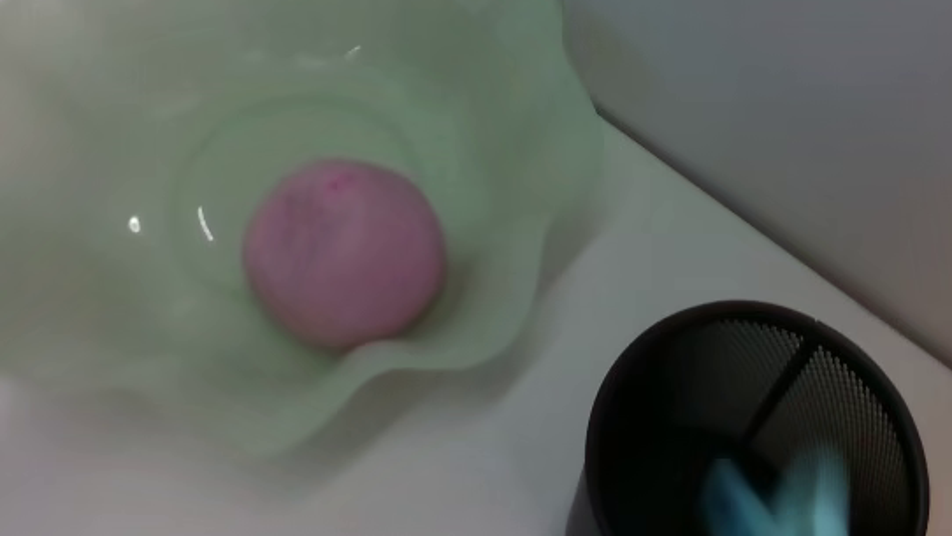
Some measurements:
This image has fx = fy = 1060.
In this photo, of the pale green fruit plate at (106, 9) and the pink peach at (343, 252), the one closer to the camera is the pink peach.
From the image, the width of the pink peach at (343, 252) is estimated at 66 millimeters.
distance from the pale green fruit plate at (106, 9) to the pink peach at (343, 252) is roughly 139 millimeters
